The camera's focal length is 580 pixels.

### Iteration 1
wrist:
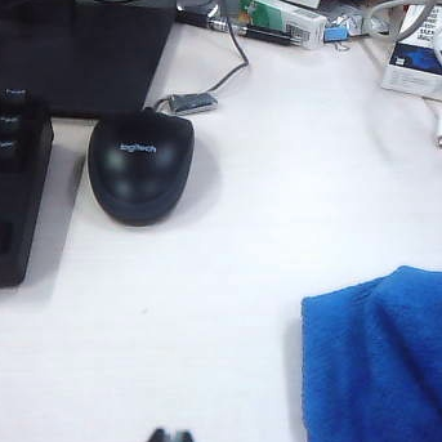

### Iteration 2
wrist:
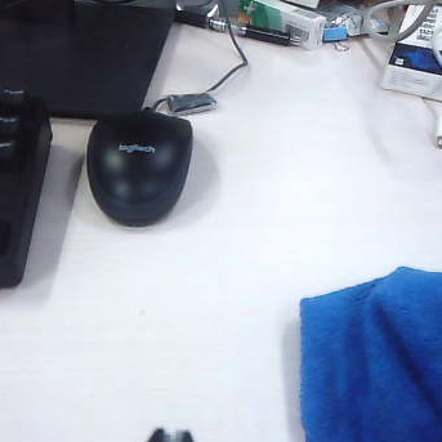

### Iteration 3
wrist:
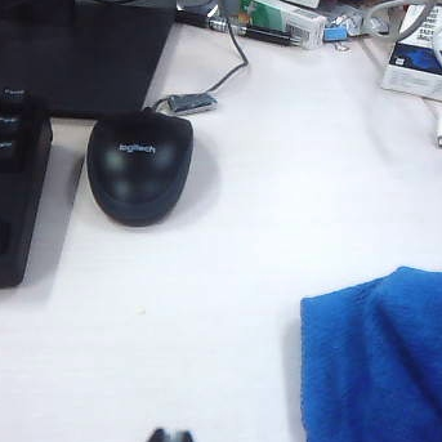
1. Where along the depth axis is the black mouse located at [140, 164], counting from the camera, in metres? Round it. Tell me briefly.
About 0.32 meters.
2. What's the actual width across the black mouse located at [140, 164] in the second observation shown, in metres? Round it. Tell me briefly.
Looks like 0.06 meters.
